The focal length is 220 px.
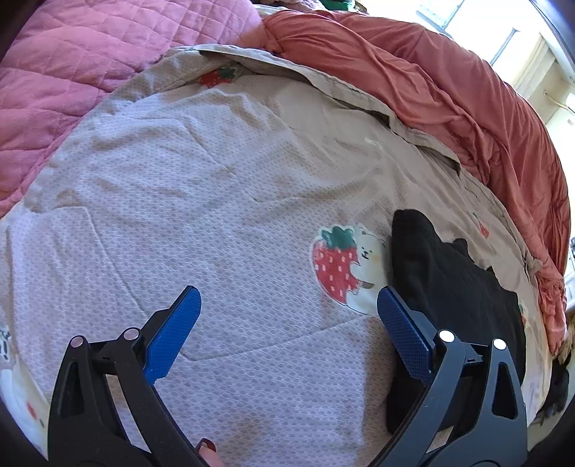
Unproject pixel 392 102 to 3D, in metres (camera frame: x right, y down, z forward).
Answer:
(0.216, -0.260, 0.363)

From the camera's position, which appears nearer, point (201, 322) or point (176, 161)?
point (201, 322)

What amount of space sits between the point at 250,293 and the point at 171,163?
5.10 inches

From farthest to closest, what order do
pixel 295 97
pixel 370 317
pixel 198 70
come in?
pixel 295 97 → pixel 198 70 → pixel 370 317

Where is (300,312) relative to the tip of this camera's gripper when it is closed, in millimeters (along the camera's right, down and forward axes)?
(10, 24, 18)

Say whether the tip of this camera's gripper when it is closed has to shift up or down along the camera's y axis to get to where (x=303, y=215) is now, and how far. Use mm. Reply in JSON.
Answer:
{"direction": "up", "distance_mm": 47}

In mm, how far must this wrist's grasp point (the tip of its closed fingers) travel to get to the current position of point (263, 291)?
25

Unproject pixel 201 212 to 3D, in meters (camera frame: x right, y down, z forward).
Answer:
(-0.066, -0.013, 0.160)

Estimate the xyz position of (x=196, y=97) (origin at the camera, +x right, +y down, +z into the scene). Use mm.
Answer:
(-110, -161, 218)

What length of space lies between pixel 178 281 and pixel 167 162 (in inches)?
4.25

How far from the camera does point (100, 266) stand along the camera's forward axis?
10.9 centimetres

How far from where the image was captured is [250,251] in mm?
160

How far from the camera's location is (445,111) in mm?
377

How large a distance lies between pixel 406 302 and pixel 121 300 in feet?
0.699

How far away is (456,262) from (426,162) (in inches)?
9.78

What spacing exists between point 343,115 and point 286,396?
37.0 centimetres

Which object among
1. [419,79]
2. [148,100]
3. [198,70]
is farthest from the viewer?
[419,79]

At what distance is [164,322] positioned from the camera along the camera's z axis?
0.073 meters

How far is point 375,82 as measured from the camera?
1.164 ft

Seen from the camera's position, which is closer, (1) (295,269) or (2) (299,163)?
(1) (295,269)

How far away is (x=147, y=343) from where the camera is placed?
2.37 inches

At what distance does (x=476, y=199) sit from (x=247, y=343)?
600 mm

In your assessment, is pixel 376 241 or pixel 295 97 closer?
pixel 376 241

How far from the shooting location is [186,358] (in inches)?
4.17

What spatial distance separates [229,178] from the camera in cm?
18.5

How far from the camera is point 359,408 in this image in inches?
4.55

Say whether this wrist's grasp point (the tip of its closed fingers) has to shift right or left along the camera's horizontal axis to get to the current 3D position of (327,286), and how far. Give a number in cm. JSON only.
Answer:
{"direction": "right", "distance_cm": 3.2}
